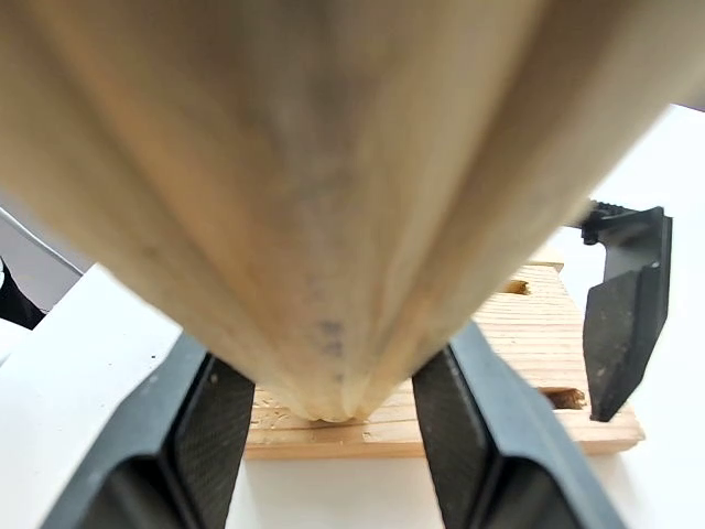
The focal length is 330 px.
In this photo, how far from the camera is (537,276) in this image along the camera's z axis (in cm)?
20.2

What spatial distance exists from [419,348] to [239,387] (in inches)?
1.63

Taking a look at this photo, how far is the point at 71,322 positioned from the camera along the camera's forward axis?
0.211 meters

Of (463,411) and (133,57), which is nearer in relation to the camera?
(133,57)

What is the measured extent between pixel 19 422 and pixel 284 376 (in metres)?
0.197

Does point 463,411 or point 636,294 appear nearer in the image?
point 463,411

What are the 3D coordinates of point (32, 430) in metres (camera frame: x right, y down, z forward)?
(-0.163, 0.077, 0.172)

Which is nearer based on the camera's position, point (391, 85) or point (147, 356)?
point (391, 85)

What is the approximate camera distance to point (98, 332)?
20.8 cm

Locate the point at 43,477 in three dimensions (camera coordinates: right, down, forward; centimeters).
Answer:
(-14.7, 9.5, 16.1)

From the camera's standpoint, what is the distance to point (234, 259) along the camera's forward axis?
5.1 centimetres

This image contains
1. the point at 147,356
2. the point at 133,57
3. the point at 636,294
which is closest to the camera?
the point at 133,57

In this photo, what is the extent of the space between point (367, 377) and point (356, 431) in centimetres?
6.7

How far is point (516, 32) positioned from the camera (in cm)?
3.7

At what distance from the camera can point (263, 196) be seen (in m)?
0.044

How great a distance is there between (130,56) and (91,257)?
0.091 feet

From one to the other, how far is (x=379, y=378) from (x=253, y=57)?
0.063m

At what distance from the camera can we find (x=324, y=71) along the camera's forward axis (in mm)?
37

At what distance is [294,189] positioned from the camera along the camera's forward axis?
4.3cm

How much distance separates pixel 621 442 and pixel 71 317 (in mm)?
304

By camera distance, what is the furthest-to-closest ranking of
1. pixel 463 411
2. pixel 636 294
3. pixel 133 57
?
pixel 636 294 > pixel 463 411 > pixel 133 57

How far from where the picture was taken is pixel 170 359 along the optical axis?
67 mm

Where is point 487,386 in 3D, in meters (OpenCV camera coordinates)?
(0.026, 0.019, 0.061)
